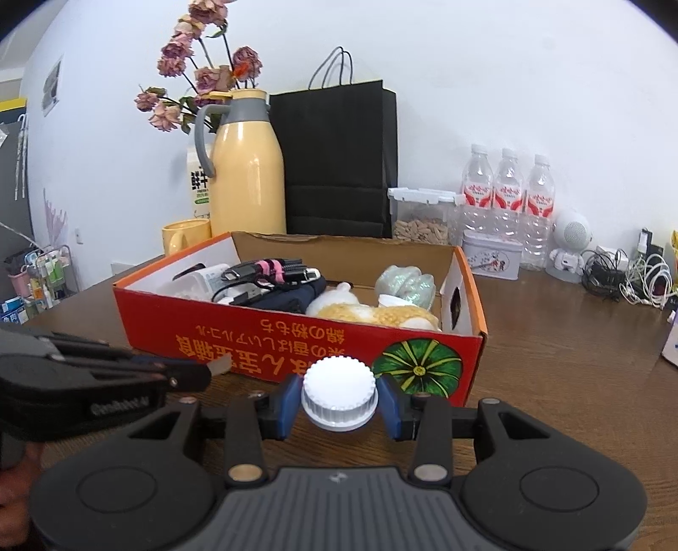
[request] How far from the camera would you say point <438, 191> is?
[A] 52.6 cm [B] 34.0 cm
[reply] A
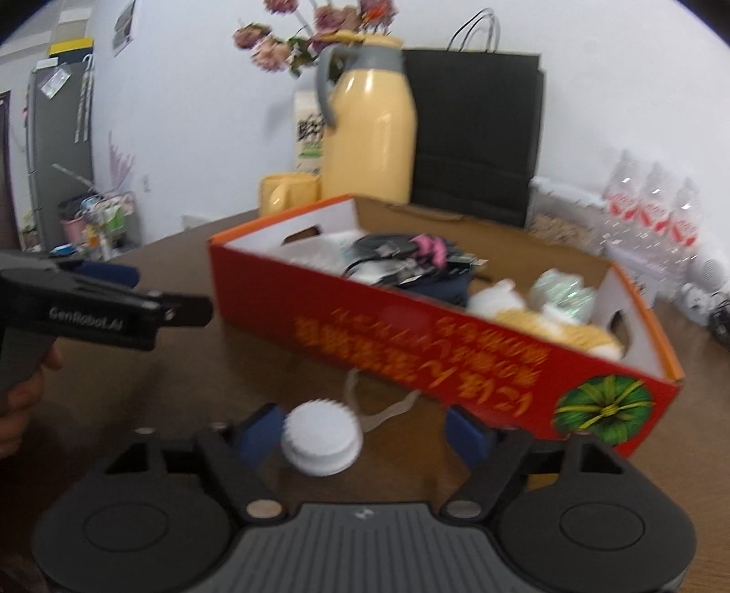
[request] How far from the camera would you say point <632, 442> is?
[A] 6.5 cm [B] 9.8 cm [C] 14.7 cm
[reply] C
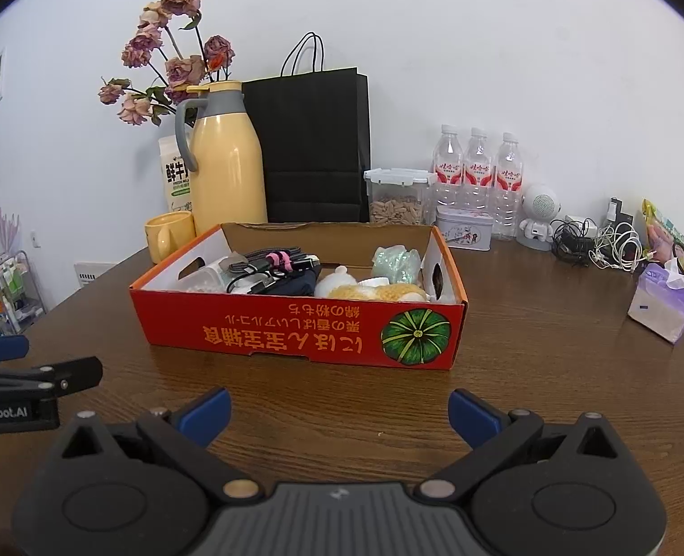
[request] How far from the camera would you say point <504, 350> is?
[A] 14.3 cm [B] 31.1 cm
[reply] B
